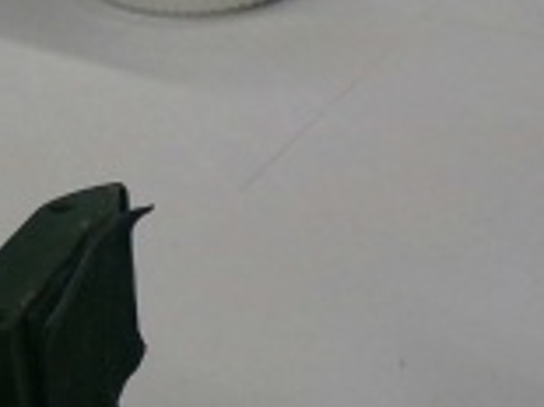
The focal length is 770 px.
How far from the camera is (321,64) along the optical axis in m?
0.298

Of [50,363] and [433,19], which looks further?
[433,19]

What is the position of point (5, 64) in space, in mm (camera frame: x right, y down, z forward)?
(-113, -59, 331)

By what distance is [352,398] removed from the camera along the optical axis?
0.173 meters

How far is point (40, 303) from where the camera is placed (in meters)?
0.072

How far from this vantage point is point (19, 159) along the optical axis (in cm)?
26.9

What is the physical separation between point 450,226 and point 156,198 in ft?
0.299

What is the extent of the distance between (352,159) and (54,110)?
0.120 meters

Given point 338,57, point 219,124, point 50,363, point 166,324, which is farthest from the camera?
point 338,57

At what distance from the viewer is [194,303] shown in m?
0.203

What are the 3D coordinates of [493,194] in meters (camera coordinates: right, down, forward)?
(0.066, -0.003, 0.224)

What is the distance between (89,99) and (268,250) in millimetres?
118

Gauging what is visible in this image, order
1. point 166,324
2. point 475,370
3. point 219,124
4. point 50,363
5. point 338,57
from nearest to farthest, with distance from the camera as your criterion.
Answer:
point 50,363 → point 475,370 → point 166,324 → point 219,124 → point 338,57

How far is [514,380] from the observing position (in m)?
0.171

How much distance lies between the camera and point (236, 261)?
0.214 m

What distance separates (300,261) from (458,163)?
6.4cm

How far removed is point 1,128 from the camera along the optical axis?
0.945ft

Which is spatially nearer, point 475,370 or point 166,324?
point 475,370

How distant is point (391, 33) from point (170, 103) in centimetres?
9.6

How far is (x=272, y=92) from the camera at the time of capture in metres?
0.286

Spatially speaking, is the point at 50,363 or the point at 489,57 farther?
the point at 489,57

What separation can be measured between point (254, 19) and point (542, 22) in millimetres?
121

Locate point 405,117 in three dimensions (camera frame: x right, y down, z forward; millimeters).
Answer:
(46, -30, 263)
